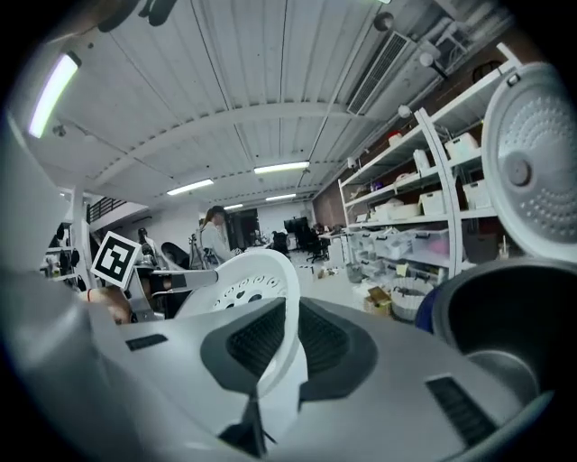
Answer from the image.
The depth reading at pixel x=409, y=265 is 4.0 feet.
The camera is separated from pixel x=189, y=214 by 14.0 feet.
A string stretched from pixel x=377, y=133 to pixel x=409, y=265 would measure 7.1 feet.
